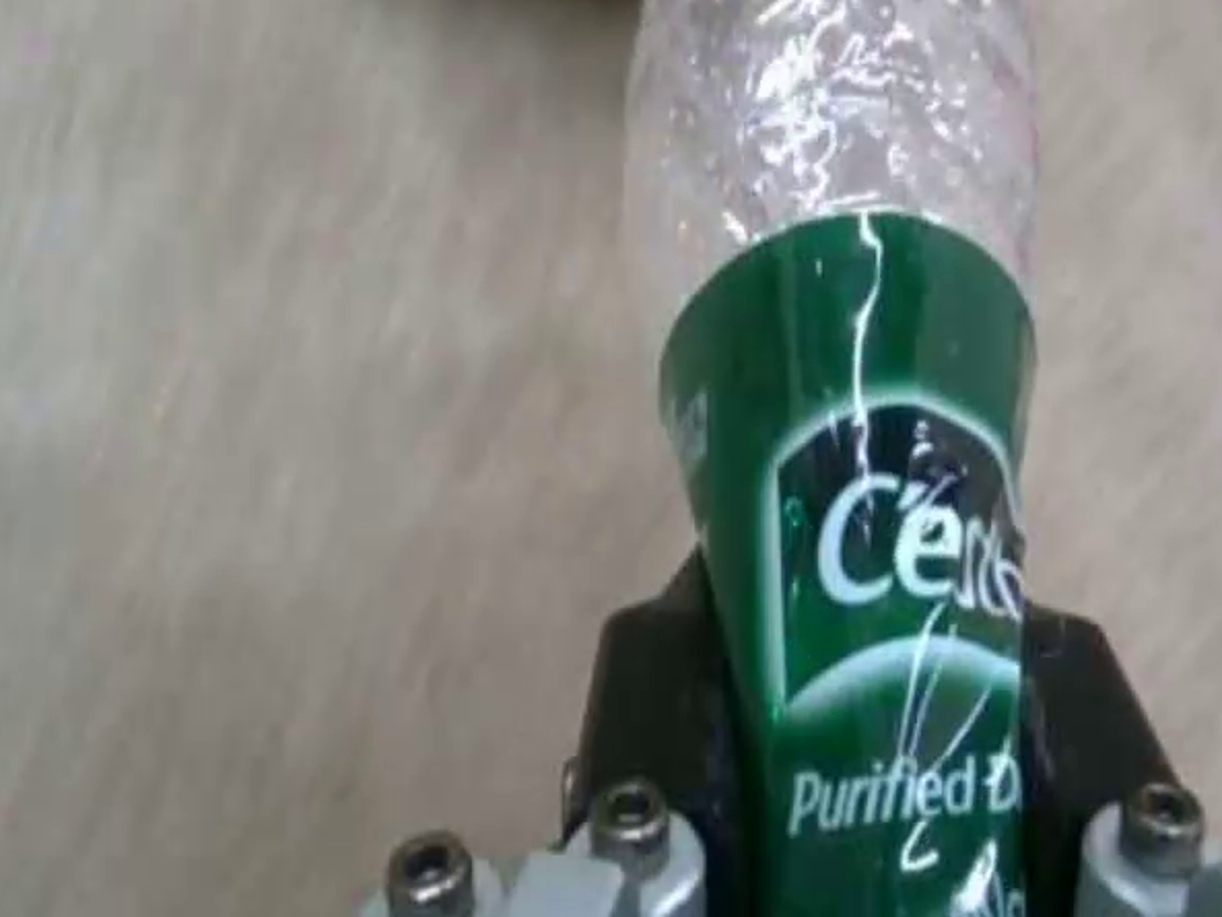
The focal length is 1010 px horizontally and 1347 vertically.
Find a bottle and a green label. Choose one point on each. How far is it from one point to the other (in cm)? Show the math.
Bottle: pixel (829, 89), depth ≈ 10.9 cm
Green label: pixel (850, 367), depth ≈ 10.0 cm
Gap in the image plane ≈ 2.4 cm
Depth gap = 10.9 − 10.0 = 0.9 cm
Straight-line distance = √(gap in the image plane² + depth gap²) = √(2.4² + 0.9²) = 2.6 cm
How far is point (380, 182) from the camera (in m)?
0.225
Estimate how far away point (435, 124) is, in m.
0.237
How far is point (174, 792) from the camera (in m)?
0.169
